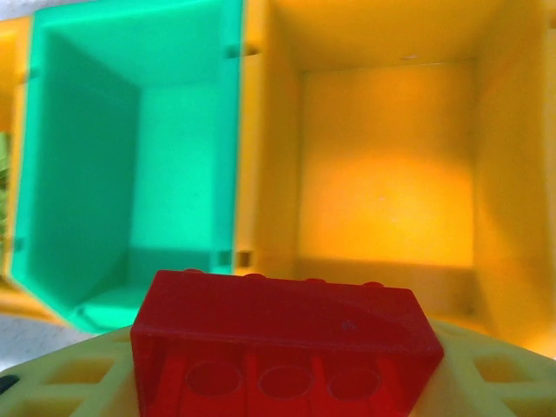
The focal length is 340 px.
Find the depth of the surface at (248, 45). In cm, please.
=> 14.5 cm or so.
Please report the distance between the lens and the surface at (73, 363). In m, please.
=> Around 0.070 m.
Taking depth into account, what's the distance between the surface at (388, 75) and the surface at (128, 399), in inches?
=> roughly 8.0 in
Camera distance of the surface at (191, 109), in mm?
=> The camera is 234 mm from the surface at (191, 109).
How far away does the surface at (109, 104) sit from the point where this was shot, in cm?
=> Its depth is about 21.7 cm.
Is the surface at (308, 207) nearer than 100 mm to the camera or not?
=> No.
